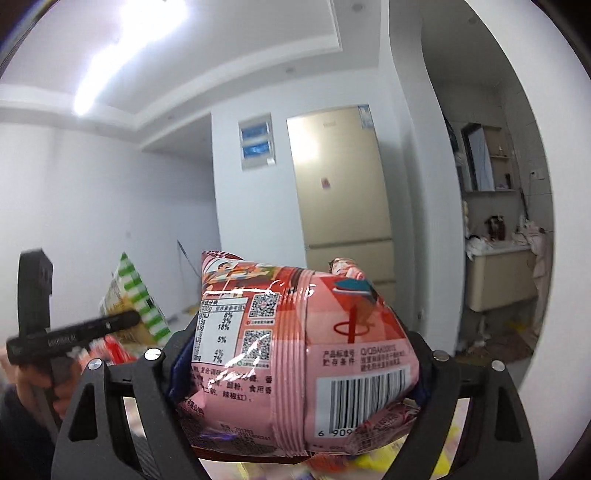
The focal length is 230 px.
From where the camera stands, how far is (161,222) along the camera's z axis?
265.4cm

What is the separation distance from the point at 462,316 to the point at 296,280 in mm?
1947

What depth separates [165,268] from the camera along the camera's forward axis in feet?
8.848

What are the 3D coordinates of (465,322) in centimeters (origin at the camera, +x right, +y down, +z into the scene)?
(149.1, 66.5, 148.1)

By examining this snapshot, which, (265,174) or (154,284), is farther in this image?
(154,284)

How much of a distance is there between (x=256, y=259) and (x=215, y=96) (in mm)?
1653

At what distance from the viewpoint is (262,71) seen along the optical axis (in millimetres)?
1517

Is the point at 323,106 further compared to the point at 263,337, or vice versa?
the point at 323,106

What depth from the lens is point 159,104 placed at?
1.741m

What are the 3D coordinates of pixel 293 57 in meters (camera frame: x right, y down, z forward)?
(-0.007, -1.545, 1.374)

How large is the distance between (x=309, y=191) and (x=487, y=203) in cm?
149.2

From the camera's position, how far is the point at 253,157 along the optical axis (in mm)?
1874

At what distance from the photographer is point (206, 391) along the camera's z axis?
66 millimetres

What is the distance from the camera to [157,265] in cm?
255.8

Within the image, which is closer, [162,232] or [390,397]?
[390,397]

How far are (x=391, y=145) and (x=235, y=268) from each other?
185.1 cm

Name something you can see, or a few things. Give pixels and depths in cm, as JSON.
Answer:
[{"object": "green-striped bag", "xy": [133, 291], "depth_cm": 18.1}, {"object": "puffy pink-red snack bag", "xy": [295, 354], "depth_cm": 6.9}]

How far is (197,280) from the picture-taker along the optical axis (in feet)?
10.721
